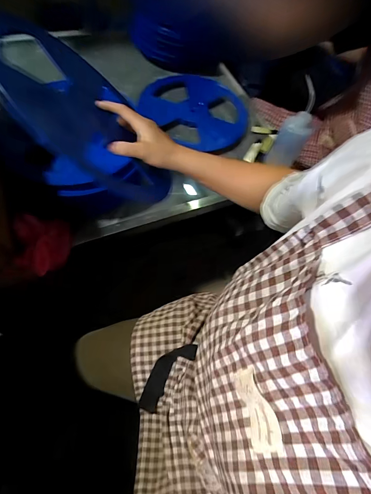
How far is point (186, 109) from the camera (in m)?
0.868
